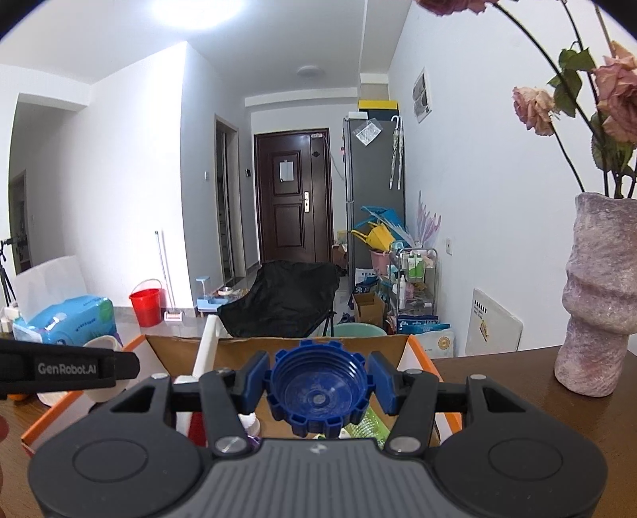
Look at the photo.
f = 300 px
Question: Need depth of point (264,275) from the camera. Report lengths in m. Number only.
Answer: 1.651

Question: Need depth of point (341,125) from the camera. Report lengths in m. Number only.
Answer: 4.040

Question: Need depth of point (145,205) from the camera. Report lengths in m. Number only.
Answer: 2.361

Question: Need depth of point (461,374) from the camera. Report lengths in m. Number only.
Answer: 0.345

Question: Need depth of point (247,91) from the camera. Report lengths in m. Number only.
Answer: 3.575

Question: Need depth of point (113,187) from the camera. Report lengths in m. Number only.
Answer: 2.321

